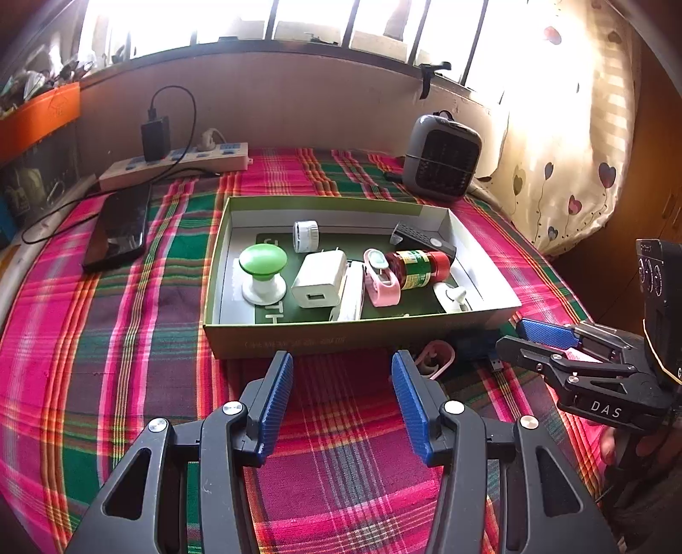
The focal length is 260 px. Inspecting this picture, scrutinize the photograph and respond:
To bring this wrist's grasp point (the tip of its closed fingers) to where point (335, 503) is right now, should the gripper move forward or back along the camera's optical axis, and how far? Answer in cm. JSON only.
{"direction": "back", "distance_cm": 2.6}

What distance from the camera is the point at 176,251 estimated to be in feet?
0.665

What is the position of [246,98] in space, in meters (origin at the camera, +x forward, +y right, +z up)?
(0.352, -0.166, 0.337)

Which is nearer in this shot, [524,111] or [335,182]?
[335,182]

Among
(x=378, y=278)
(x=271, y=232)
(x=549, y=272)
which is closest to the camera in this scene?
(x=378, y=278)

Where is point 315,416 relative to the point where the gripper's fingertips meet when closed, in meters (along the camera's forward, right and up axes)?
(0.008, -0.014, -0.038)

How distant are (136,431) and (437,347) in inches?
7.95

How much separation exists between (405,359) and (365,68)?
0.509 meters

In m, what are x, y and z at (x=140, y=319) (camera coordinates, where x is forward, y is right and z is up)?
(0.153, -0.150, -0.023)

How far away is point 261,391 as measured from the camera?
0.285 ft

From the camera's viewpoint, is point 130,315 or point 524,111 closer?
point 130,315

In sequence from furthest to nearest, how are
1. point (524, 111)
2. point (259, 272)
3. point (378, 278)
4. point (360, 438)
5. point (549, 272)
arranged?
point (524, 111) → point (549, 272) → point (378, 278) → point (259, 272) → point (360, 438)

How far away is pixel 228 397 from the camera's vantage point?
13.5 centimetres

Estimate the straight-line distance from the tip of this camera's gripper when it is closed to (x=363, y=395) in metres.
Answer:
0.041

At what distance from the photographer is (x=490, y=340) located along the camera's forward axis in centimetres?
18.7

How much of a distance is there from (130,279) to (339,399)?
19.6 centimetres

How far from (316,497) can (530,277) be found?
358 millimetres

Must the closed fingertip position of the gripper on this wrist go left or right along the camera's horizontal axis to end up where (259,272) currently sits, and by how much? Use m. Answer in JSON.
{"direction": "left", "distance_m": 0.051}

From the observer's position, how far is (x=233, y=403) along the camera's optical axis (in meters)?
0.078

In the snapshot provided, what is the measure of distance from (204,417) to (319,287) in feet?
0.359

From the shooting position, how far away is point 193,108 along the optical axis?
32.8cm

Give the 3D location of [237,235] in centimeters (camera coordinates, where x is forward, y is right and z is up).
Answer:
(23.1, -9.8, 5.1)

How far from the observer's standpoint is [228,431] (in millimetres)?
66

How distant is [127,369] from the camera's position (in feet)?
0.413

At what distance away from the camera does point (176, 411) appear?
0.392ft

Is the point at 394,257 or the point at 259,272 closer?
the point at 259,272

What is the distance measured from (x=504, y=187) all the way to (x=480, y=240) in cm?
35.2
